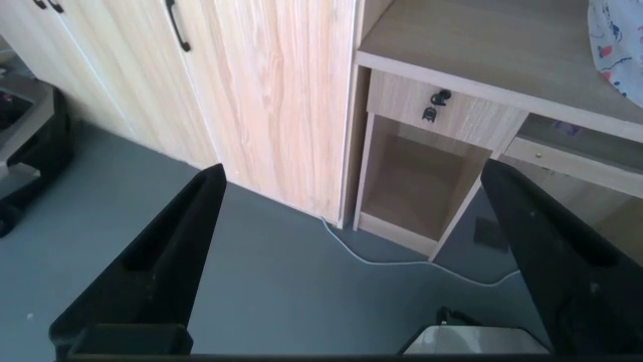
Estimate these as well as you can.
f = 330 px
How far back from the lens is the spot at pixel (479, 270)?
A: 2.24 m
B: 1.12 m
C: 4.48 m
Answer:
B: 1.12 m
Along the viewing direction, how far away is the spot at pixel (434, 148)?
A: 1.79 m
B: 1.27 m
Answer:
B: 1.27 m
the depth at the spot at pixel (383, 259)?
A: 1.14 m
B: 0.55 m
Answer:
A: 1.14 m
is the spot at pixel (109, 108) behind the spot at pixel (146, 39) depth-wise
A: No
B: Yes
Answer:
B: Yes
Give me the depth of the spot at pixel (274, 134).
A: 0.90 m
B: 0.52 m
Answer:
A: 0.90 m
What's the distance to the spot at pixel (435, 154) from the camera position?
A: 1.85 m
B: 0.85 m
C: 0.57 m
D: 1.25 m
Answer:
D: 1.25 m
